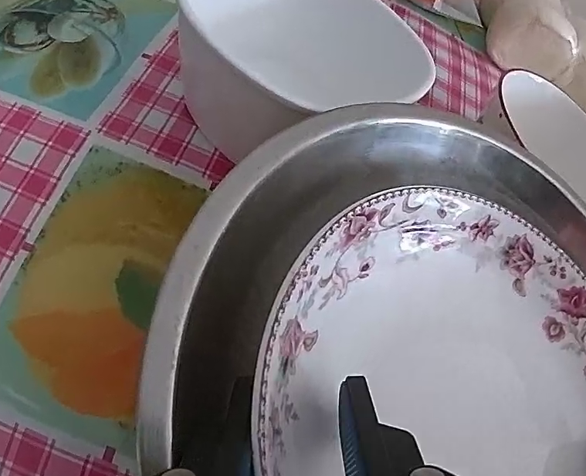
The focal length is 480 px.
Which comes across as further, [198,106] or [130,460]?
[198,106]

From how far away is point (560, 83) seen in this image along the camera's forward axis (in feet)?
1.19

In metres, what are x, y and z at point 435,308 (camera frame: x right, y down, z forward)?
(0.050, 0.025, 0.160)

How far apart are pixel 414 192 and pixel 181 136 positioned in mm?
113

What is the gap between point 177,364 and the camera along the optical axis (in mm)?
101

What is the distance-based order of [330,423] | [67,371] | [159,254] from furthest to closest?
[159,254] > [67,371] > [330,423]

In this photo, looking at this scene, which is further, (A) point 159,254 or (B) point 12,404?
(A) point 159,254

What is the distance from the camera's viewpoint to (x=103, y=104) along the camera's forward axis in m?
0.21

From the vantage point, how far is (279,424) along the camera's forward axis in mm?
115

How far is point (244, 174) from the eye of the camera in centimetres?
13.0

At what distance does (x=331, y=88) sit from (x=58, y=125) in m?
0.14

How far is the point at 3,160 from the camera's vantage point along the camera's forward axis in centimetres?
17.4

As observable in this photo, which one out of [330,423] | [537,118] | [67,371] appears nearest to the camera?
[330,423]

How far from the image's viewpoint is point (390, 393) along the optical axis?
0.14m

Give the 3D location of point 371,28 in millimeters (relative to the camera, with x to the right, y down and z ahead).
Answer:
(40, -107, 224)

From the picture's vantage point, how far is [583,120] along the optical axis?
26.3cm

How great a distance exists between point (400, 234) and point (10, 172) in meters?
0.16

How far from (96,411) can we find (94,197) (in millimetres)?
86

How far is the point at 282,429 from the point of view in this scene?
0.12 m

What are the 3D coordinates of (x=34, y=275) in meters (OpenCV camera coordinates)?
(-0.097, 0.013, 0.158)

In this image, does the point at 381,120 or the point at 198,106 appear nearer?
the point at 381,120

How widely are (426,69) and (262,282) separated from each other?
136 mm

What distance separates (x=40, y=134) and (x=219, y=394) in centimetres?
14.9
